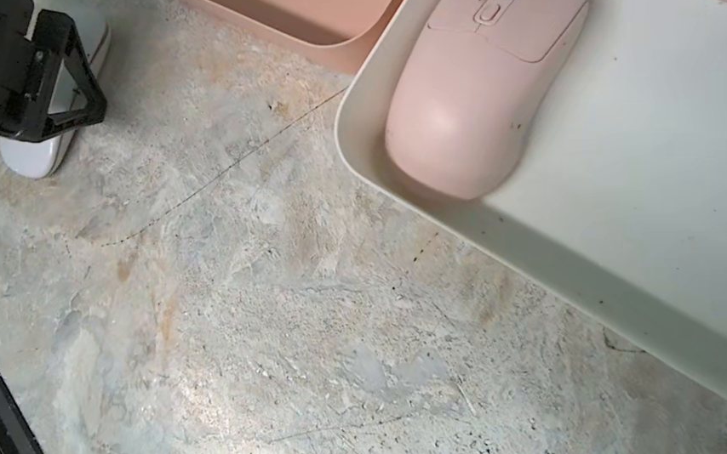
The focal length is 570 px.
[INFO] distance camera to point (522, 61): 24.9 centimeters
[INFO] point (318, 349) distance from viewpoint: 27.4 centimeters
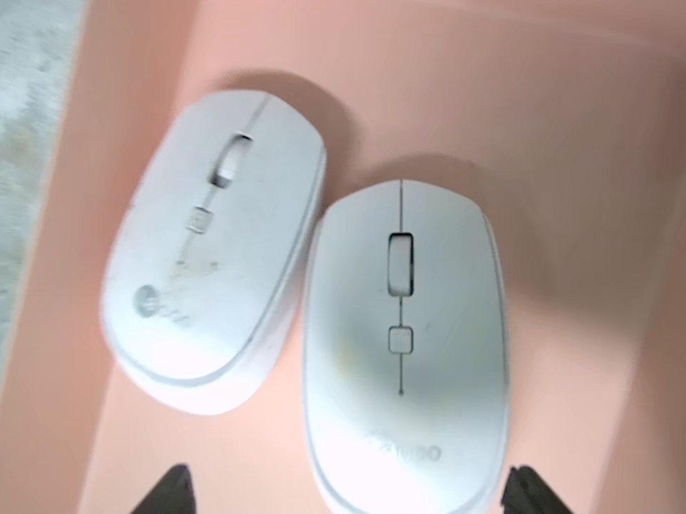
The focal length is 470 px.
[INFO] distance camera to point (147, 504): 8.4 centimeters
[INFO] point (157, 425) distance from viewpoint: 18.1 centimeters
